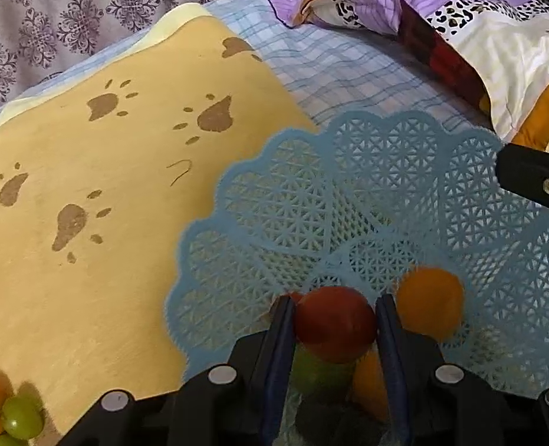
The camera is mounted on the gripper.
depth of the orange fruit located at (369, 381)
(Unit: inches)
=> about 5.9 in
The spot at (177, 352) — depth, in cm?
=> about 19.5 cm
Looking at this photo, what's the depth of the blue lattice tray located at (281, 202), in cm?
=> about 21.5 cm
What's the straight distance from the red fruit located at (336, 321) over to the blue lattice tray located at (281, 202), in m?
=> about 0.113 m
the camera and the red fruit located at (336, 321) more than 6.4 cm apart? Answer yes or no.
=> yes
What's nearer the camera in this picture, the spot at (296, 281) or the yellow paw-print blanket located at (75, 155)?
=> the spot at (296, 281)
